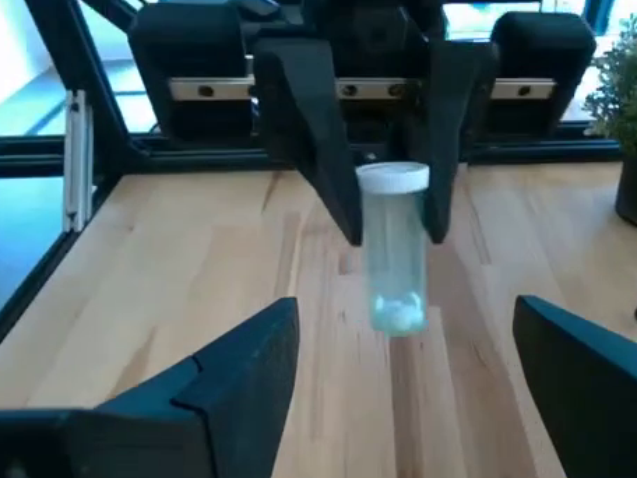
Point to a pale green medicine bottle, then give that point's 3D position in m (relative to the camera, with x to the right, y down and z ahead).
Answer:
(396, 264), at (0.029, 0.010, 0.167)

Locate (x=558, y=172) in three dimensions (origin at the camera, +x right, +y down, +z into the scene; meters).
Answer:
(0.286, -0.079, 0.510)

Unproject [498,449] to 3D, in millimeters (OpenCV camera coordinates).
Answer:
(117, 137, 282)

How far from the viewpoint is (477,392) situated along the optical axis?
31.4cm

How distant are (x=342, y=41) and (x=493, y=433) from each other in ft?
0.851

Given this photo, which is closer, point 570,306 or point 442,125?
point 442,125

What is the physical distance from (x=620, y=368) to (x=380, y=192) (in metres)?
0.104

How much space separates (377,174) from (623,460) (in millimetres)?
113

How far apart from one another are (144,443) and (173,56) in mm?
163

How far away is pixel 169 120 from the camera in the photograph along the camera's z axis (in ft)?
0.651

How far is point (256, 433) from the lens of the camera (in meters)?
0.078

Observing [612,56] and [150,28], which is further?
[612,56]

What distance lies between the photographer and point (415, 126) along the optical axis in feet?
0.612

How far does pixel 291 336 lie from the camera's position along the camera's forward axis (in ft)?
0.317

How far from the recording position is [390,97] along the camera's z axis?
7.53 inches

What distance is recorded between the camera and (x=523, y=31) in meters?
0.178

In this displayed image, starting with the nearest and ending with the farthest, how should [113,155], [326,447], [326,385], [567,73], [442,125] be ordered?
1. [442,125]
2. [567,73]
3. [326,447]
4. [326,385]
5. [113,155]

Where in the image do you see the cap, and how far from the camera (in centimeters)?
(394,179), 15.6 centimeters

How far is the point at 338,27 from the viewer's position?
17.8 centimetres
